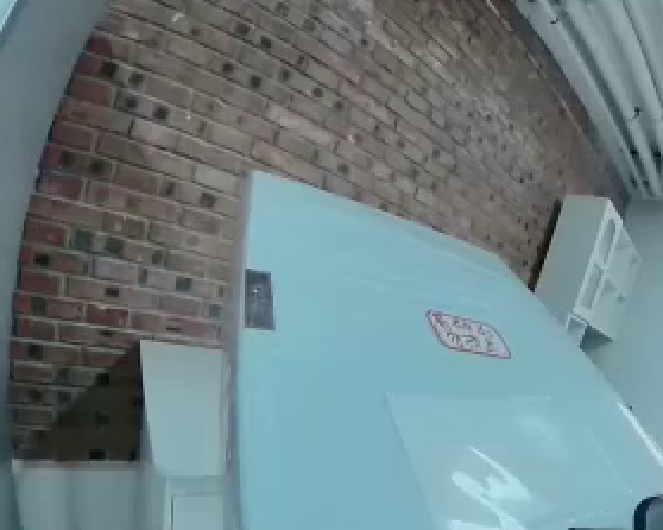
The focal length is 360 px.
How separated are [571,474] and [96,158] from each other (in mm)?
1039

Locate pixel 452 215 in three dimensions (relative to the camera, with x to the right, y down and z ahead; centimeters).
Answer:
(48.4, -21.7, 143.9)

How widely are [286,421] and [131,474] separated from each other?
1133 mm

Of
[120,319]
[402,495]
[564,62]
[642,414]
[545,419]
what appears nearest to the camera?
[402,495]

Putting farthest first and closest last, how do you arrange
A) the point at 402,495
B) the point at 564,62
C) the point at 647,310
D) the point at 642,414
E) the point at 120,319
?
the point at 647,310, the point at 642,414, the point at 564,62, the point at 120,319, the point at 402,495

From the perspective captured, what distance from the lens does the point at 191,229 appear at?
3.178 feet

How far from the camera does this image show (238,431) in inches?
3.03

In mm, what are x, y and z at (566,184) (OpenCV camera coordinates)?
(1335, -542, 1875)

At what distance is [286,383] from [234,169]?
99.0cm

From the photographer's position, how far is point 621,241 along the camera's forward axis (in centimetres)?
177.8

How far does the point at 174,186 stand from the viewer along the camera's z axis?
93.4 cm

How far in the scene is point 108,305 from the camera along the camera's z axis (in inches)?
34.64

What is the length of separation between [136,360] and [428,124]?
1.221 meters

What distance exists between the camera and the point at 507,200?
1.611m

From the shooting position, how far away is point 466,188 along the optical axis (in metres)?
1.460

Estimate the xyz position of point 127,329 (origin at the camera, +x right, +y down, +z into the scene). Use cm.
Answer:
(-54.4, 14.5, 90.8)

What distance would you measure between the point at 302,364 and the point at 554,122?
2158 millimetres

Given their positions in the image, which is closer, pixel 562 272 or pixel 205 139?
pixel 205 139

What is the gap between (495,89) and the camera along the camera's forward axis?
1.453m

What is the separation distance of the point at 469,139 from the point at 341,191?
2.107 feet

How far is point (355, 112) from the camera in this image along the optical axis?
3.798ft

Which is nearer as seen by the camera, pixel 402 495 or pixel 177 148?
pixel 402 495

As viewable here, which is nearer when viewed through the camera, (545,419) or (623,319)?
(545,419)
